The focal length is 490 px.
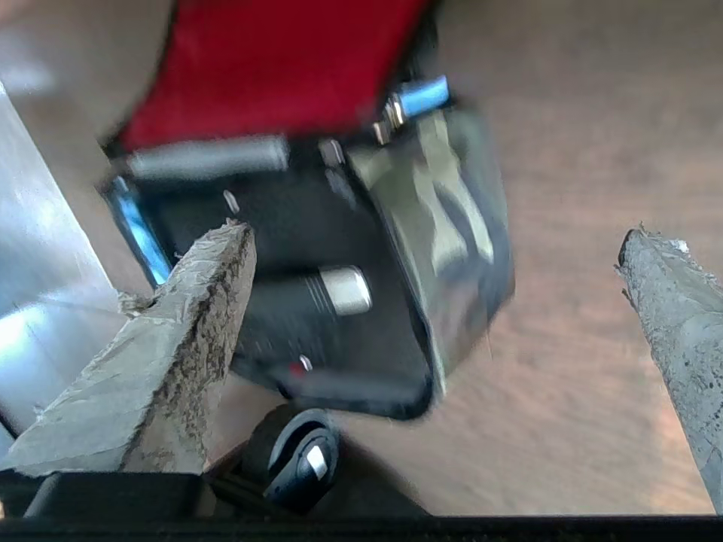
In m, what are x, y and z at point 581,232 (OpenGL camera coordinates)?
(0.177, 0.031, -0.378)

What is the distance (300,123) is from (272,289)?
141mm

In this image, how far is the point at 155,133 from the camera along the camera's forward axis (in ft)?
1.368

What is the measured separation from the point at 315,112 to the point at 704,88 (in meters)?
0.245

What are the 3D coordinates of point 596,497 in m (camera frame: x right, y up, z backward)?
(0.250, -0.242, -0.499)

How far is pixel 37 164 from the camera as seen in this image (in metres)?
0.848

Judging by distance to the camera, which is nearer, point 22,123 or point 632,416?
point 632,416

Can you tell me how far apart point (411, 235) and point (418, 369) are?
10.8cm

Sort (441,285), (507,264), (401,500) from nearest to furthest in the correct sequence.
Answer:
(441,285) < (507,264) < (401,500)

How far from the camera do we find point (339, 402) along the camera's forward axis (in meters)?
0.425

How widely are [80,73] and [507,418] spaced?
0.680 m

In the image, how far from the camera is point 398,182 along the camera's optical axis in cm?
29.7

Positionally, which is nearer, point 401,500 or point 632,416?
point 632,416

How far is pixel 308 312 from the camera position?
1.253 feet

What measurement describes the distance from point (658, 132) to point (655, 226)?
7.0cm

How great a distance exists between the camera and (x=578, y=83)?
0.331m

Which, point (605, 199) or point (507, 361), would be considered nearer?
point (605, 199)

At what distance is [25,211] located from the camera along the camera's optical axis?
3.154ft

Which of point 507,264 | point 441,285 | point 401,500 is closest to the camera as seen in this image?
point 441,285

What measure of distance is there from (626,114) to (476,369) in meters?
0.291

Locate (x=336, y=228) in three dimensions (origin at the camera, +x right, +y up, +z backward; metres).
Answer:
(-0.016, 0.028, -0.326)

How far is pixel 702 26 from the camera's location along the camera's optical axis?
0.912 ft

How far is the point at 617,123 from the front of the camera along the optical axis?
0.328 metres
